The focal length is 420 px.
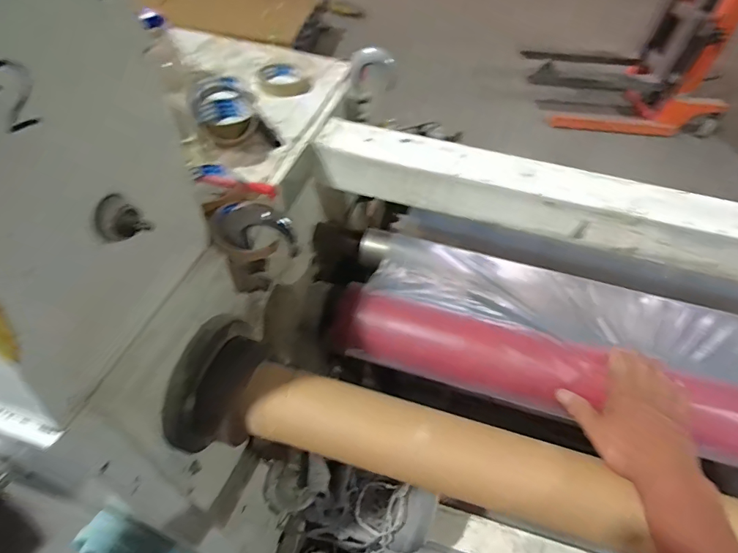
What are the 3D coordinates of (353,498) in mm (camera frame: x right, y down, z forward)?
(-33, 496, 946)

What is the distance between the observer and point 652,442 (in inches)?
15.96

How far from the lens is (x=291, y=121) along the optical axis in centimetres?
66.5

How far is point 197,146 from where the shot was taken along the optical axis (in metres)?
0.584

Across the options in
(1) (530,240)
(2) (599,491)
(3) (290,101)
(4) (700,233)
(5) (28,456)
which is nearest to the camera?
(2) (599,491)

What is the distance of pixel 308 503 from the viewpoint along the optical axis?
0.877 m

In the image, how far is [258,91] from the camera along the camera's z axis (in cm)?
70.8

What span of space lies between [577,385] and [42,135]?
0.544 meters

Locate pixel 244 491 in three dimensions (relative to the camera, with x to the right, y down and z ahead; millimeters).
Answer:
(-231, 399, 785)

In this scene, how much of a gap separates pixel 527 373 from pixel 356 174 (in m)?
0.389

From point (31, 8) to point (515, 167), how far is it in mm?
549

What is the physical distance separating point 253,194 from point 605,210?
1.545ft

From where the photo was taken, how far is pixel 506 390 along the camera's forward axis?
0.513 m

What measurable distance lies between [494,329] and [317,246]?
1.474ft

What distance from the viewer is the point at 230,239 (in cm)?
44.5

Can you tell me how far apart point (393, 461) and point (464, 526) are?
3.085ft

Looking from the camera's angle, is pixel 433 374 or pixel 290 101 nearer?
pixel 433 374

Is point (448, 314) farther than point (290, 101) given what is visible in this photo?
No

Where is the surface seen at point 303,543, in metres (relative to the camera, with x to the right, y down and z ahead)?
(-0.197, 0.803, 1.273)

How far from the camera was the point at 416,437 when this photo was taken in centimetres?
43.1

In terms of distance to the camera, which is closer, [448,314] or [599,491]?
[599,491]

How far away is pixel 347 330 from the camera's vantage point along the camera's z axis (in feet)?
1.834

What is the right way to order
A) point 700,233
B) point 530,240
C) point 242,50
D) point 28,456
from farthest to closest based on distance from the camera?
point 530,240 → point 242,50 → point 700,233 → point 28,456
